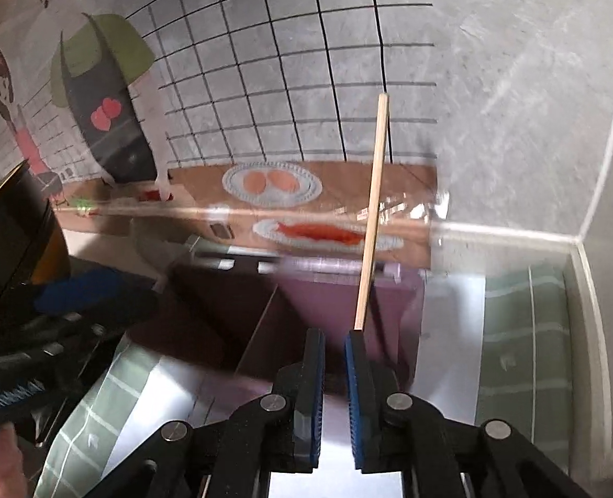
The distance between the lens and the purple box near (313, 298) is 21.4 centimeters.
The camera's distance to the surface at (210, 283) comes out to 24.4 centimeters.
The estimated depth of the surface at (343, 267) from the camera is 20.5 centimeters.
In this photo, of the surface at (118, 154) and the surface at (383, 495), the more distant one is the surface at (118, 154).
